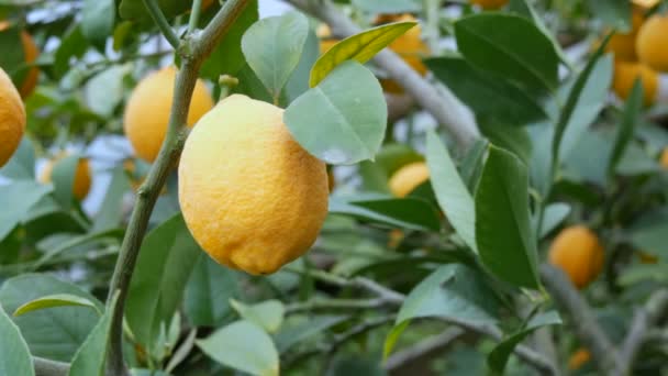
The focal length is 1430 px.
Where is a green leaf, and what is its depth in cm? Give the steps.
Location: (505, 220)
Edges: (494, 146), (514, 284)
Size in the image = √((514 − 494)² + (284 − 146)²) = 139 px
Real size ≈ 7.6 cm
Depth = focal length × real size ÷ size in the image = 1430 × 7.6 ÷ 139 = 78.2 cm
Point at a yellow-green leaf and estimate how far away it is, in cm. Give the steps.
Location: (357, 48)
Edges: (311, 73), (412, 21)
Size in the image = √((412 − 311)² + (73 − 21)²) = 114 px
Real size ≈ 5.3 cm
Depth = focal length × real size ÷ size in the image = 1430 × 5.3 ÷ 114 = 66.5 cm
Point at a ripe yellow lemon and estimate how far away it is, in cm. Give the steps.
Location: (249, 187)
Edges: (221, 101), (276, 268)
Size in the image = √((276 − 221)² + (268 − 101)²) = 176 px
Real size ≈ 7.8 cm
Depth = focal length × real size ÷ size in the image = 1430 × 7.8 ÷ 176 = 63.4 cm
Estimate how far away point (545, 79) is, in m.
0.99
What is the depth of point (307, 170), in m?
0.64
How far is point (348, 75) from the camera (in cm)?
64.0
